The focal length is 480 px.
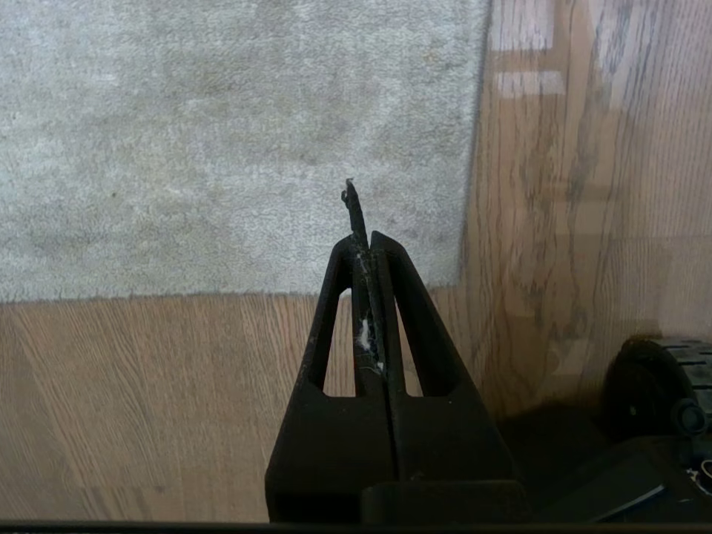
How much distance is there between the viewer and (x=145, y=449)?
0.584 m

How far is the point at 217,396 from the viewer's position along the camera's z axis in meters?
0.552

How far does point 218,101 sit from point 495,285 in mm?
326

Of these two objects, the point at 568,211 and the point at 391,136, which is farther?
the point at 568,211

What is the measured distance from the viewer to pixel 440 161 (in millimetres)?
440

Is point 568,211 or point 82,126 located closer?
point 82,126

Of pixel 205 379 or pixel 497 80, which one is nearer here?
pixel 497 80

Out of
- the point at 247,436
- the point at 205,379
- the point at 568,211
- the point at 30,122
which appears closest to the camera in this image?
the point at 30,122

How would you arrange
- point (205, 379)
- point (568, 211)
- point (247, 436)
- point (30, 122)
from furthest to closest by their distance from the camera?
1. point (247, 436)
2. point (205, 379)
3. point (568, 211)
4. point (30, 122)

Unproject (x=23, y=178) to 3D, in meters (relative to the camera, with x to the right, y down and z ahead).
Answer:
(-0.315, -0.084, 0.435)

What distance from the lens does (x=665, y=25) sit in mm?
419

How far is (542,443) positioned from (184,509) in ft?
1.526

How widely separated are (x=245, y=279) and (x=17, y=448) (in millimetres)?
417

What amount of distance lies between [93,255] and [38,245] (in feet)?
0.187

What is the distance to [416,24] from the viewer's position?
39.8cm

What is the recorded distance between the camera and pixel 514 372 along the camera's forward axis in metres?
0.558

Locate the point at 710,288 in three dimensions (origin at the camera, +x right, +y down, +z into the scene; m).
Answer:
(0.371, 0.022, 0.525)

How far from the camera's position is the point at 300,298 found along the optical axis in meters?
0.505

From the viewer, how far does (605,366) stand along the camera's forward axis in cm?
56.0

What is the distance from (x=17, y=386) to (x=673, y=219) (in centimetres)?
74.6

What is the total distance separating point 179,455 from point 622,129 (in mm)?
606

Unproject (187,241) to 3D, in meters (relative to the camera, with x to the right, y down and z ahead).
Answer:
(-0.166, -0.025, 0.463)

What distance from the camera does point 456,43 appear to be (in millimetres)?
404
